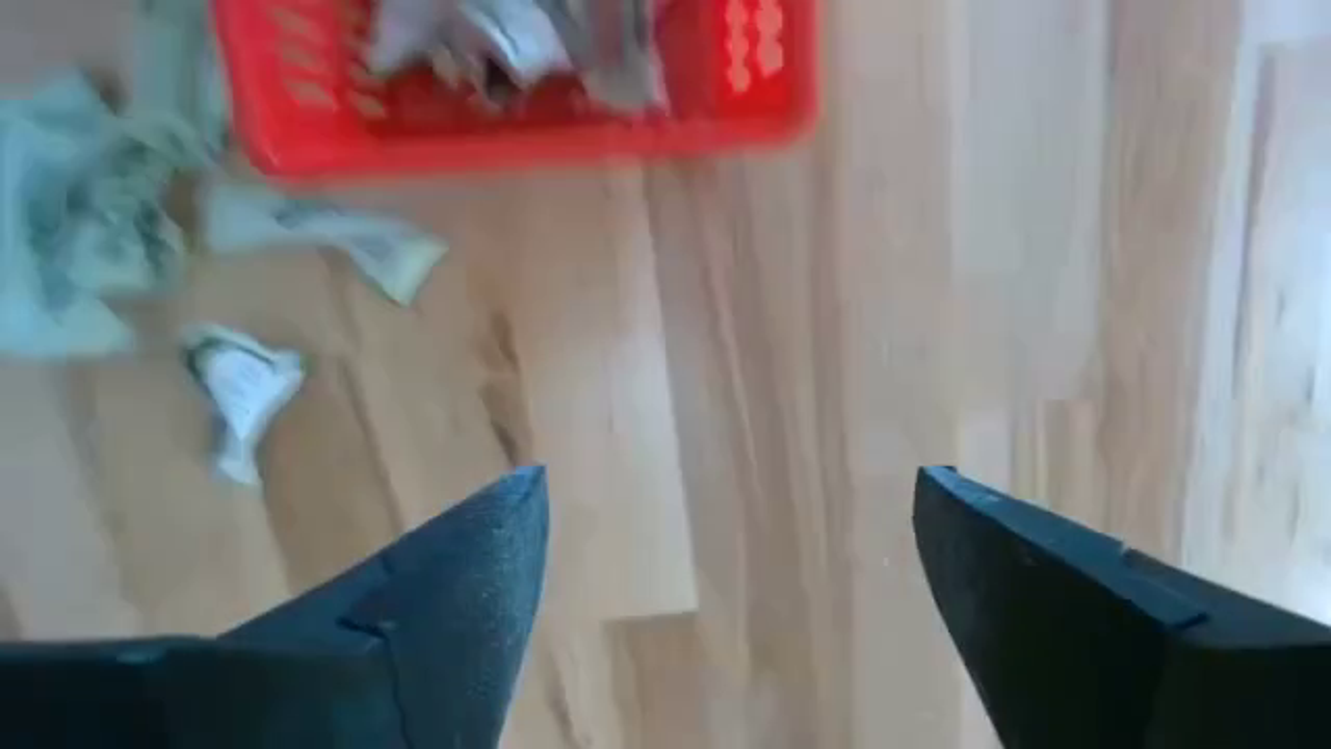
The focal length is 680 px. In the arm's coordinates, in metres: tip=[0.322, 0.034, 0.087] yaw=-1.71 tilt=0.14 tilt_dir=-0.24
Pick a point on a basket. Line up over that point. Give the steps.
Basket: at (520, 84)
Going straight down, the gripper lands at: (703, 367)
Error right in the image ≈ -0.049 m
Error up in the image ≈ 0.077 m
Image right, in the arm's axes = (cos(yaw), sin(yaw)) = (cos(-1.71), sin(-1.71)) = (-0.139, -0.990)
Image up, in the arm's axes = (-sin(yaw), cos(yaw)) = (0.990, -0.139)
Move = error right · image right + error up · image up = -0.049 · (-0.139, -0.990) + 0.077 · (0.990, -0.139) = (0.083, 0.038) m
New position = tip + move = (0.322, 0.034) + (0.083, 0.038) = (0.405, 0.072) m
Distance to move = √(0.083² + 0.038²) = 0.091 m
Lined up before the move (within 0.02 m)? 0.091 ≥ 0.02, so no
